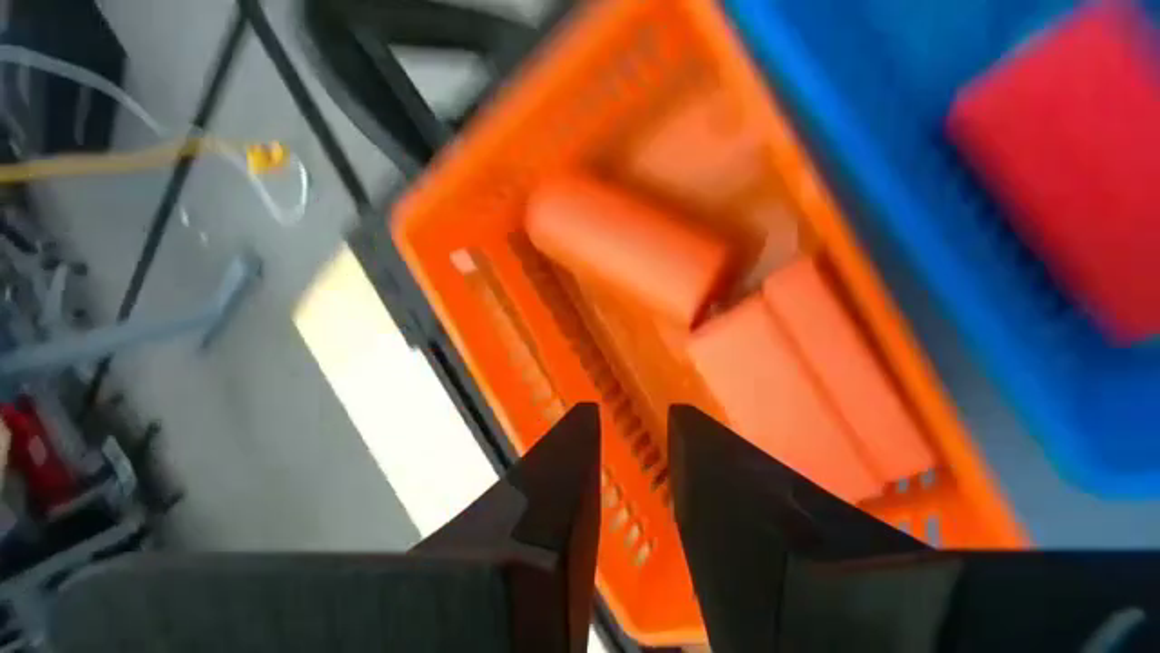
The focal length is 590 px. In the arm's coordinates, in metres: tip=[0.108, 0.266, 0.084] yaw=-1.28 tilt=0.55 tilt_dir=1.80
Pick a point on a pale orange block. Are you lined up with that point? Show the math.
Pale orange block: at (811, 314)
Spot straight below the gripper: (741, 341)
Gap right in the image ≈ 0.018 m
Gap up in the image ≈ 0.012 m
Image right, in the arm's axes = (cos(yaw), sin(yaw)) = (cos(-1.28), sin(-1.28)) = (0.287, -0.958)
Image up, in the arm's axes = (-sin(yaw), cos(yaw)) = (0.958, 0.287)
Move = gap right · image right + gap up · image up = 0.018 · (0.287, -0.958) + 0.012 · (0.958, 0.287) = (0.017, -0.014) m
Goal = tip + move = (0.108, 0.266) + (0.017, -0.014) = (0.125, 0.252) m
Length of the move = √(0.017² + (-0.014)²) = 0.022 m
Lined up (within 0.02 m)? 0.022 ≥ 0.02, so no
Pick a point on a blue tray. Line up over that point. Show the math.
Blue tray: at (867, 60)
Spot straight below the gripper: (741, 341)
Gap right in the image ≈ 0.022 m
Gap up in the image ≈ 0.070 m
Image right, in the arm's axes = (cos(yaw), sin(yaw)) = (cos(-1.28), sin(-1.28)) = (0.287, -0.958)
Image up, in the arm's axes = (-sin(yaw), cos(yaw)) = (0.958, 0.287)
Move = gap right · image right + gap up · image up = 0.022 · (0.287, -0.958) + 0.070 · (0.958, 0.287) = (0.073, -0.001) m
Goal = tip + move = (0.108, 0.266) + (0.073, -0.001) = (0.181, 0.265) m
Length of the move = √(0.073² + (-0.001)²) = 0.073 m
Lined up before moving (within 0.02 m)? 0.073 ≥ 0.02, so no
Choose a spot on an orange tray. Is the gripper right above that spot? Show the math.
Orange tray: at (638, 106)
Spot straight below the gripper: (741, 341)
Gap right in the image ≈ -0.042 m
Gap up in the image ≈ 0.062 m
Image right, in the arm's axes = (cos(yaw), sin(yaw)) = (cos(-1.28), sin(-1.28)) = (0.287, -0.958)
Image up, in the arm's axes = (-sin(yaw), cos(yaw)) = (0.958, 0.287)
Move = gap right · image right + gap up · image up = -0.042 · (0.287, -0.958) + 0.062 · (0.958, 0.287) = (0.047, 0.058) m
Goal = tip + move = (0.108, 0.266) + (0.047, 0.058) = (0.155, 0.324) m
Length of the move = √(0.047² + 0.058²) = 0.075 m
Lined up (within 0.02 m)? 0.075 ≥ 0.02, so no
